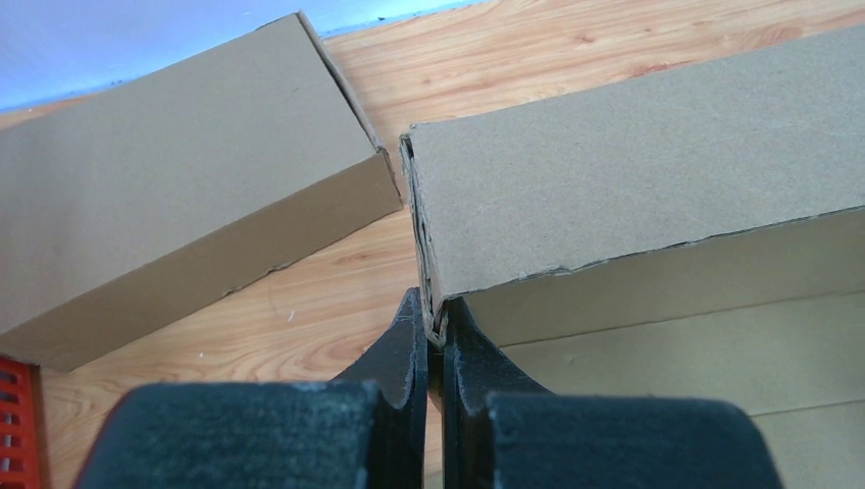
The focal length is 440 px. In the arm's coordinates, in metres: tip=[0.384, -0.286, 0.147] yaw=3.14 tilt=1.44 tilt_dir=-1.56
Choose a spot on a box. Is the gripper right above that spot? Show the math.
Box: at (638, 208)
Going straight down, the gripper lands at: (436, 300)
Offset right in the image ≈ 0.057 m
Offset up in the image ≈ 0.004 m
Image right, in the arm's axes = (cos(yaw), sin(yaw)) = (cos(3.14), sin(3.14)) = (-1.000, 0.002)
Image up, in the arm's axes = (-sin(yaw), cos(yaw)) = (-0.002, -1.000)
Move = offset right × image right + offset up × image up = 0.057 × (-1.000, 0.002) + 0.004 × (-0.002, -1.000) = (-0.057, -0.004) m
Target = tip + move = (0.384, -0.286) + (-0.057, -0.004) = (0.327, -0.290) m
Distance to move = √((-0.057)² + (-0.004)²) = 0.057 m
Lined up (within 0.02 m)? 0.057 ≥ 0.02, so no
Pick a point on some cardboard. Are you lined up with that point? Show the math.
Cardboard: at (188, 180)
Going straight down, the gripper lands at: (436, 300)
Offset right in the image ≈ -0.174 m
Offset up in the image ≈ 0.126 m
Image right, in the arm's axes = (cos(yaw), sin(yaw)) = (cos(3.14), sin(3.14)) = (-1.000, 0.002)
Image up, in the arm's axes = (-sin(yaw), cos(yaw)) = (-0.002, -1.000)
Move = offset right × image right + offset up × image up = -0.174 × (-1.000, 0.002) + 0.126 × (-0.002, -1.000) = (0.174, -0.126) m
Target = tip + move = (0.384, -0.286) + (0.174, -0.126) = (0.558, -0.412) m
Distance to move = √(0.174² + (-0.126)²) = 0.215 m
Lined up (within 0.02 m)? 0.215 ≥ 0.02, so no
